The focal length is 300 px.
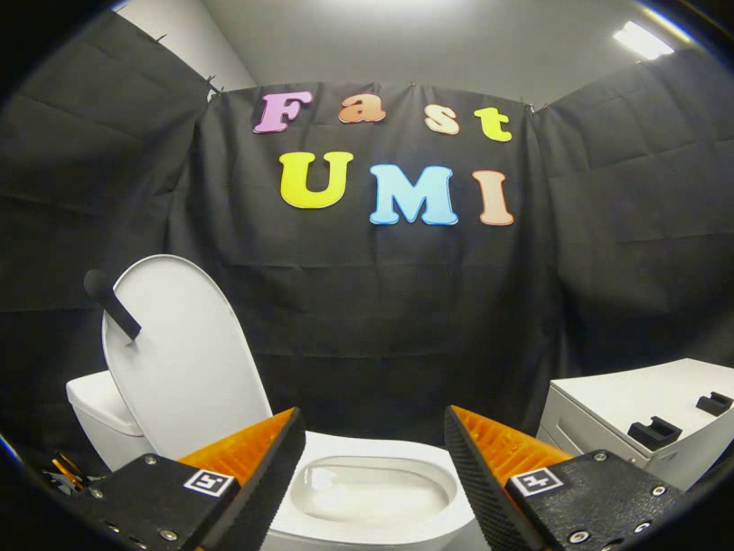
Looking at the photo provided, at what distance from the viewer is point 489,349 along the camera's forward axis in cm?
113.6

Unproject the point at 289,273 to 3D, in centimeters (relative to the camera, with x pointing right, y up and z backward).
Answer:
(-30.4, 1.0, -113.8)

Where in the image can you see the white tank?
(98, 421)

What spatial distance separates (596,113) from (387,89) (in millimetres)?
1050

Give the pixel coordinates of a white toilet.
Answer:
(302, 543)

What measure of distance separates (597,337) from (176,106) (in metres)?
2.124

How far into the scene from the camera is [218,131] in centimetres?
114.6

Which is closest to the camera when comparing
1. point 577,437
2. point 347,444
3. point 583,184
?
point 577,437

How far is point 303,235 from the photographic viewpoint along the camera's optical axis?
3.773ft

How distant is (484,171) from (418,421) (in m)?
1.296

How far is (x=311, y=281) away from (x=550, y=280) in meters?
0.986

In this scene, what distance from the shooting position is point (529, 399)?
1.075m

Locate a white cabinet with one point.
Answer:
(654,412)

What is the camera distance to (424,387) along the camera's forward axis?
1.123 m

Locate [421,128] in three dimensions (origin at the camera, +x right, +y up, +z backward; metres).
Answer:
(0.241, 0.784, -1.204)

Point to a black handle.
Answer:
(112,305)

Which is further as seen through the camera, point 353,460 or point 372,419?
point 372,419

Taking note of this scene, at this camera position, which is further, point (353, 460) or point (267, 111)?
point (267, 111)

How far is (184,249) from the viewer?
1.090 meters

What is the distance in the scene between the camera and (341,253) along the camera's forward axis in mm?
1148

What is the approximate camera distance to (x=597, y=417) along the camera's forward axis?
0.333m
